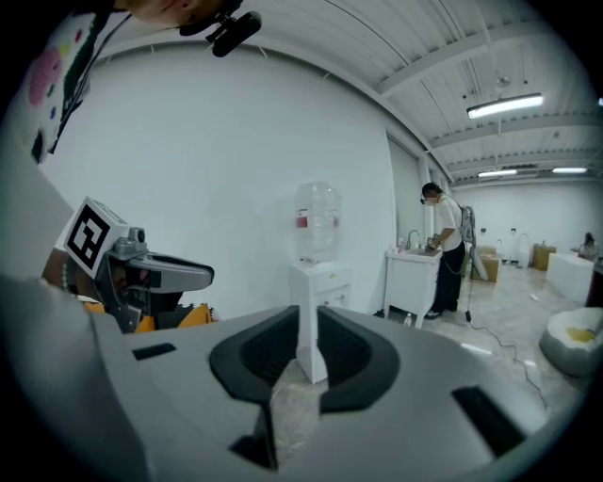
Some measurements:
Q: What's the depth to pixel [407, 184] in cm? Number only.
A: 199.5
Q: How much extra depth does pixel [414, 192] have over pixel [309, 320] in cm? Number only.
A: 141.8
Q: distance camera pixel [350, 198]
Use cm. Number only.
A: 116.2
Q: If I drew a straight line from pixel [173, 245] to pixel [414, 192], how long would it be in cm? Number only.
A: 318.6
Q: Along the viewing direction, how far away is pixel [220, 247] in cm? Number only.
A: 74.0
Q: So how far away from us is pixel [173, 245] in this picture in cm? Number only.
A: 61.9
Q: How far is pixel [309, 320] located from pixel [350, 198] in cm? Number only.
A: 98.5
